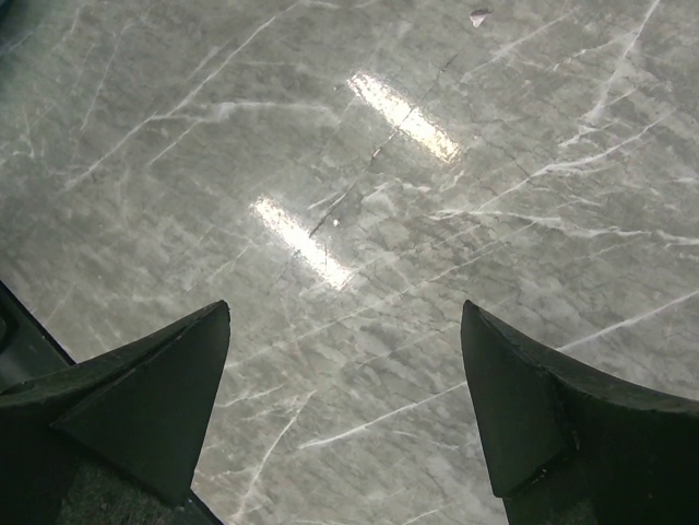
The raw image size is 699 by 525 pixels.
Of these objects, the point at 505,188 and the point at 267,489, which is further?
the point at 267,489

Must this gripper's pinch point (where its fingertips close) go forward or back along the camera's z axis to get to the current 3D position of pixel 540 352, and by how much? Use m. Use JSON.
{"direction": "back", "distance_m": 0.050}

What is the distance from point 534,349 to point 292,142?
0.819 feet

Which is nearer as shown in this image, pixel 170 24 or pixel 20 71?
pixel 170 24

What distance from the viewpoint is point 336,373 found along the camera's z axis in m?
0.316

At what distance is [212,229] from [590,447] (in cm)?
31.0

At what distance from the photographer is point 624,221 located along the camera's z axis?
0.847ft

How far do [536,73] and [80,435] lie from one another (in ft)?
0.942

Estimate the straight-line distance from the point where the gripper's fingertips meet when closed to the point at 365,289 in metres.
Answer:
0.155

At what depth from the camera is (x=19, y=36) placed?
366mm

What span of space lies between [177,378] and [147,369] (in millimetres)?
16

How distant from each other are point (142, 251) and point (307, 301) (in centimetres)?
14.9

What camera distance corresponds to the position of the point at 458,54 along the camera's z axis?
10.81 inches

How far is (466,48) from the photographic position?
0.273 meters

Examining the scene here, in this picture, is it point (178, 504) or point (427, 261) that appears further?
point (427, 261)

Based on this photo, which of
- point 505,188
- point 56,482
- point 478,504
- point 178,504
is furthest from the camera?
point 478,504

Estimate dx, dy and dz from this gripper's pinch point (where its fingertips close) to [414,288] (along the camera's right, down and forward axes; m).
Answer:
(0.044, 0.001, 0.146)

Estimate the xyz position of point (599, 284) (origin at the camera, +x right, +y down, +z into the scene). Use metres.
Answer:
(0.150, 0.015, 0.265)

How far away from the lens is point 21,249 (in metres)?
0.387

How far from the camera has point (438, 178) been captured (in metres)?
0.284

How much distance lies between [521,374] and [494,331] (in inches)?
0.86

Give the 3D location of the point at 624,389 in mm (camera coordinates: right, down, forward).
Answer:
(48, 23, 77)

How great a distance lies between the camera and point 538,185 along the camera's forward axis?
0.269m

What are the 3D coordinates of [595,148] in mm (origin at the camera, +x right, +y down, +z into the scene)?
(144, -68, 259)

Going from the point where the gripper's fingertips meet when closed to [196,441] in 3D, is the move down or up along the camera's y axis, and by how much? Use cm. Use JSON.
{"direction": "down", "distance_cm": 3.3}

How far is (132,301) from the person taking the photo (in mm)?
359

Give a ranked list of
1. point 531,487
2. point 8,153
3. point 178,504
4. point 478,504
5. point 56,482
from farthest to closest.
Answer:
1. point 8,153
2. point 478,504
3. point 178,504
4. point 531,487
5. point 56,482
